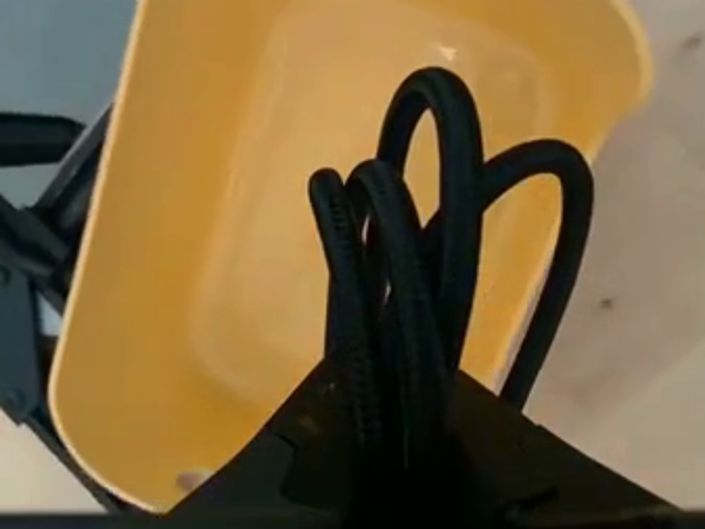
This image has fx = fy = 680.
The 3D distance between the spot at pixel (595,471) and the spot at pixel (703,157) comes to 21.7 cm.
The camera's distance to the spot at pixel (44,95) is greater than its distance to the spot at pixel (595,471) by 108.0 cm.
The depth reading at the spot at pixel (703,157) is 24.6 cm.
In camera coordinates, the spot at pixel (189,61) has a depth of 23.2 cm.
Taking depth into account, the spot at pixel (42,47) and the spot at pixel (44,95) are 8.0 cm apart.
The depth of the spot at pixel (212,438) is 27.8 cm.
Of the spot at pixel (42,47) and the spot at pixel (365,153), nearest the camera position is the spot at pixel (365,153).
